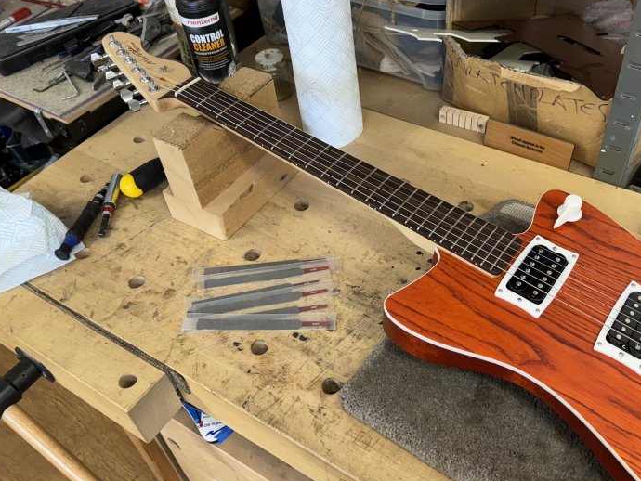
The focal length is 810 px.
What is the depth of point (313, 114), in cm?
94.6
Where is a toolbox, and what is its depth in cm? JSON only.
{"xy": [56, 39], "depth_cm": 105.1}
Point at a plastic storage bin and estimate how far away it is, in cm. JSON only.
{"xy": [368, 15], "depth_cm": 102.2}
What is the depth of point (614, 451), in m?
0.64
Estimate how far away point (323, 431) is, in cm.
71.2
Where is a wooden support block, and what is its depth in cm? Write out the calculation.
Pixel: (220, 164)
Edge pixels: (196, 227), (254, 71)
Apparent size = sqrt((254 - 196)**2 + (227 - 71)**2) = 166 px
True size ~ 17.7 cm
Depth = focal length * true size / apparent size = 810 * 17.7 / 166 = 86.4 cm
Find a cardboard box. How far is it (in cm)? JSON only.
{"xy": [569, 95], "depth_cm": 86.7}
